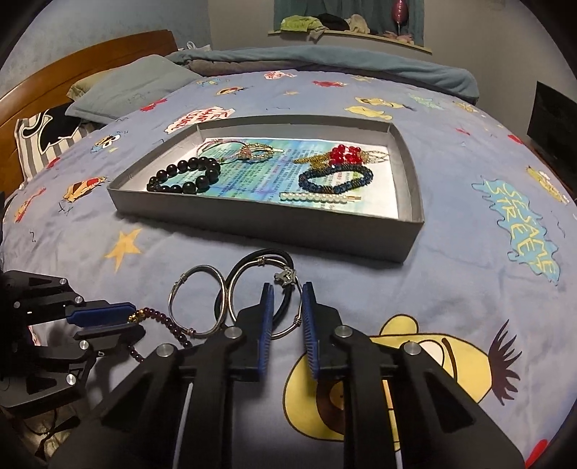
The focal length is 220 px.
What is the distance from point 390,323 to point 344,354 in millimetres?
57

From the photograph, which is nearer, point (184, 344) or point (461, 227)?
point (184, 344)

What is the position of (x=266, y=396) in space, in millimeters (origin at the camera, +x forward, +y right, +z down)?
(96, -10, 85)

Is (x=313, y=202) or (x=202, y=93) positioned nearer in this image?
(x=313, y=202)

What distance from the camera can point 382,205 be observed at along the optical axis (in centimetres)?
16.9

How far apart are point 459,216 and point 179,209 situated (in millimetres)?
244

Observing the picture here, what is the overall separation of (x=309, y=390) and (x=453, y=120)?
0.637 meters

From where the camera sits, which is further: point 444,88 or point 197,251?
point 444,88

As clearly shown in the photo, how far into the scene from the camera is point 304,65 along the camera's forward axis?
35.20 inches

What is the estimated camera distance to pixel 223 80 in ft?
2.600

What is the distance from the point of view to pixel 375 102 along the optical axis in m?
0.434

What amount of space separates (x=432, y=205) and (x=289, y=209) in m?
0.141

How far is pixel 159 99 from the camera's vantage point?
0.686 metres

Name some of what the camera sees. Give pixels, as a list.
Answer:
- black cord ring (252, 285)

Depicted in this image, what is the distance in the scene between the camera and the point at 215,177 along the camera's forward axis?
21.7 centimetres

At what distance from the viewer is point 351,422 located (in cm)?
4.1

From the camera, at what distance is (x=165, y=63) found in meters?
0.837

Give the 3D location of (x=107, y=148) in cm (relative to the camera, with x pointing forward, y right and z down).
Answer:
(39.4, -45.1, -22.4)
